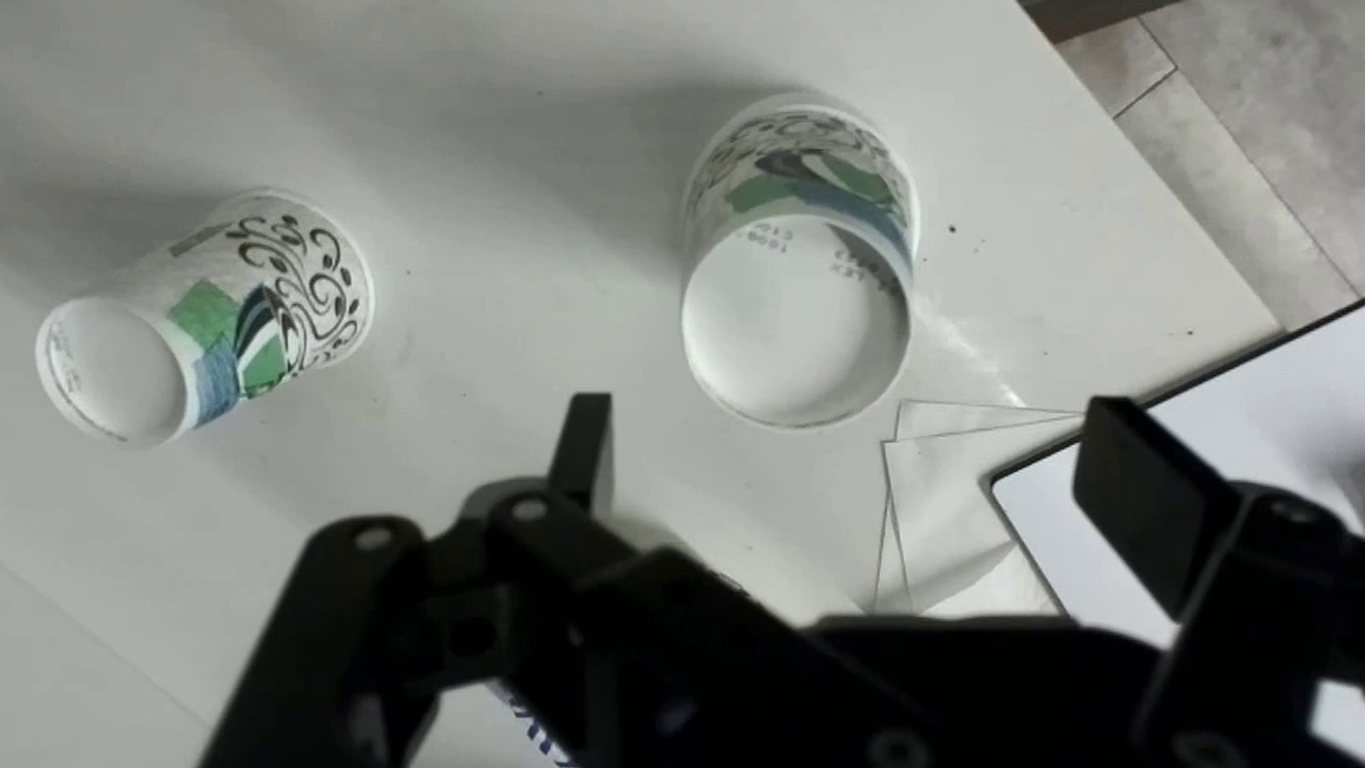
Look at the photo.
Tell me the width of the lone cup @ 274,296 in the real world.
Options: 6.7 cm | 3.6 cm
6.7 cm
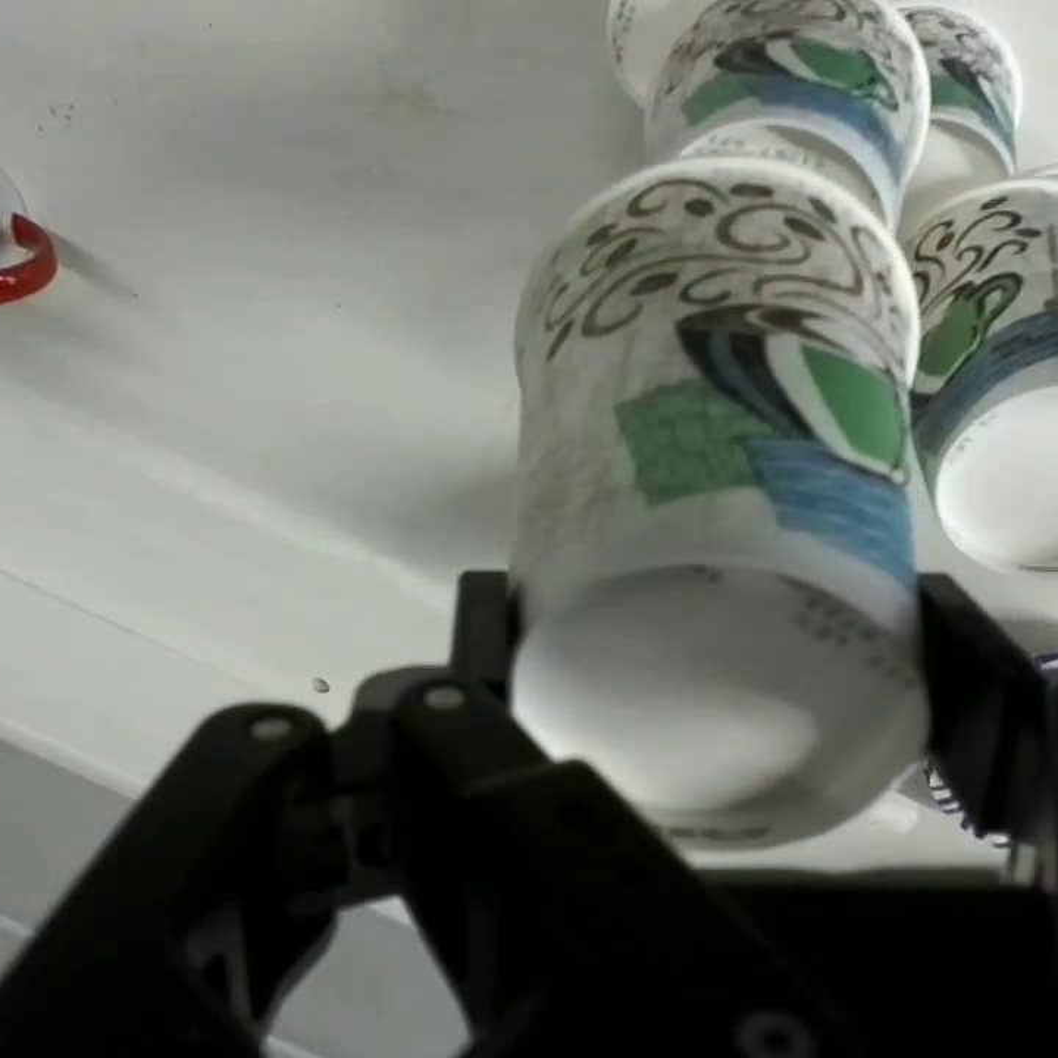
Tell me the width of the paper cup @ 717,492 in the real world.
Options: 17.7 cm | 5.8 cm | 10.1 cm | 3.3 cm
5.8 cm
